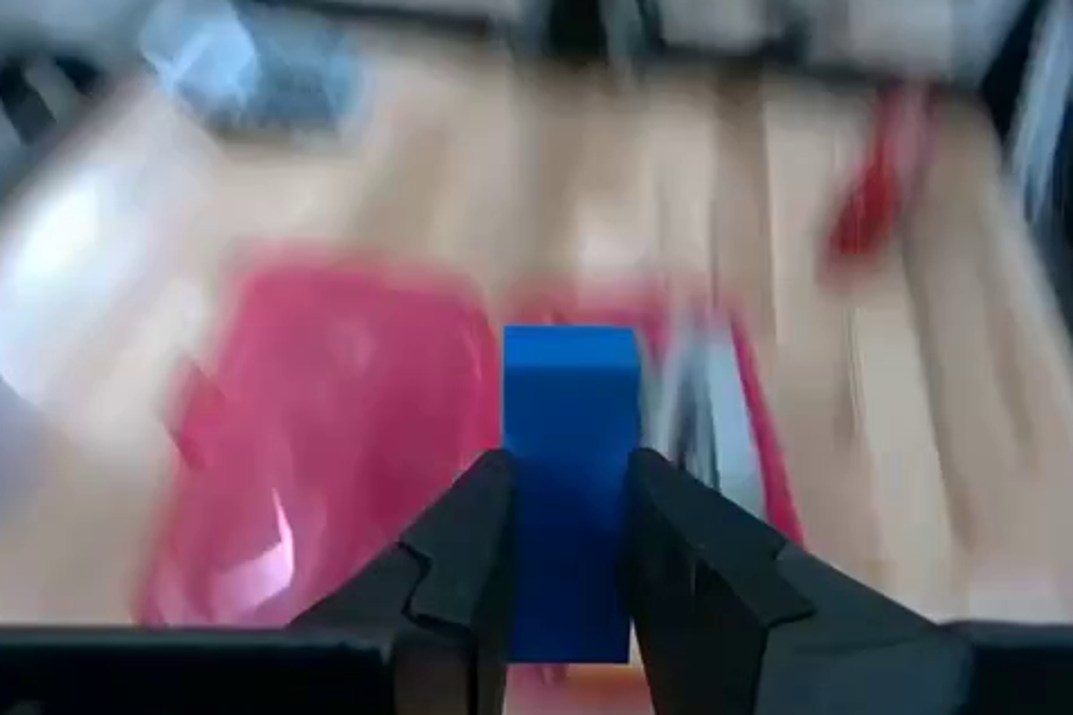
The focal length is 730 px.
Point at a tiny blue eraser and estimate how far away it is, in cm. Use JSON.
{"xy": [570, 477], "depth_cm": 9.6}
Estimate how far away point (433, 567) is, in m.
0.068
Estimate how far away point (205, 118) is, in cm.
57.9
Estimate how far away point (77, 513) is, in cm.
37.1
